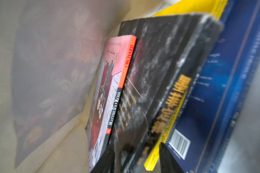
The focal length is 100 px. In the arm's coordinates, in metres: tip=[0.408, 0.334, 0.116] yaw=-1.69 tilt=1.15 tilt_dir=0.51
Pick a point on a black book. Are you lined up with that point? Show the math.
Black book: pixel (164, 63)
Spot straight below the gripper: (133, 148)
Offset right in the image ≈ 0.053 m
Offset up in the image ≈ 0.050 m
Image right, in the arm's axes = (cos(yaw), sin(yaw)) = (cos(-1.69), sin(-1.69)) = (-0.119, -0.993)
Image up, in the arm's axes = (-sin(yaw), cos(yaw)) = (0.993, -0.119)
Move = offset right × image right + offset up × image up = 0.053 × (-0.119, -0.993) + 0.050 × (0.993, -0.119) = (0.043, -0.059) m
New position = tip + move = (0.408, 0.334) + (0.043, -0.059) = (0.451, 0.275) m
Length of the move = √(0.043² + (-0.059)²) = 0.073 m
Lined up (within 0.02 m)? 0.073 ≥ 0.02, so no
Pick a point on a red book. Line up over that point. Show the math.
Red book: pixel (109, 89)
Spot straight below the gripper: (133, 148)
Offset right in the image ≈ -0.027 m
Offset up in the image ≈ 0.059 m
Image right, in the arm's axes = (cos(yaw), sin(yaw)) = (cos(-1.69), sin(-1.69)) = (-0.119, -0.993)
Image up, in the arm's axes = (-sin(yaw), cos(yaw)) = (0.993, -0.119)
Move = offset right × image right + offset up × image up = -0.027 × (-0.119, -0.993) + 0.059 × (0.993, -0.119) = (0.062, 0.020) m
New position = tip + move = (0.408, 0.334) + (0.062, 0.020) = (0.470, 0.354) m
Length of the move = √(0.062² + 0.020²) = 0.065 m
Lined up already (within 0.02 m)? 0.065 ≥ 0.02, so no
